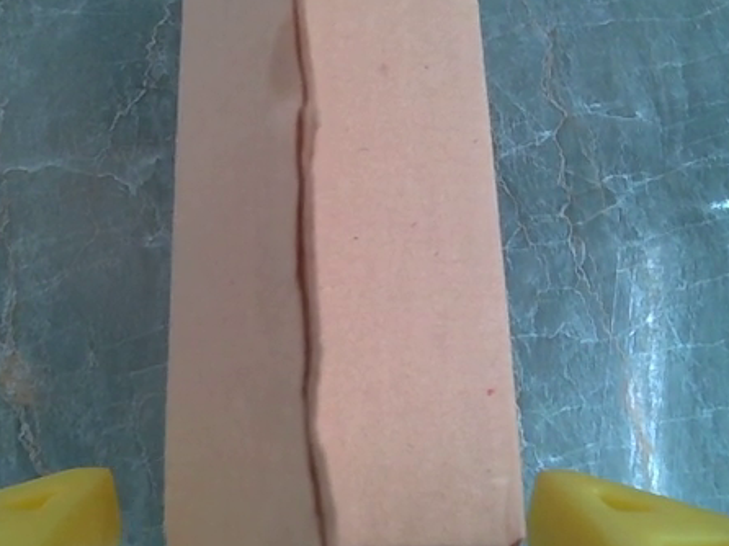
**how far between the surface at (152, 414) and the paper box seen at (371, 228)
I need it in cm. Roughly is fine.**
10 cm

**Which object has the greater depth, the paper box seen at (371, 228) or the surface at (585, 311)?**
The surface at (585, 311)

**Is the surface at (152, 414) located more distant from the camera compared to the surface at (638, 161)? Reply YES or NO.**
NO

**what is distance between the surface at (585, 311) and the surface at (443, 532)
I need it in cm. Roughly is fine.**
12 cm

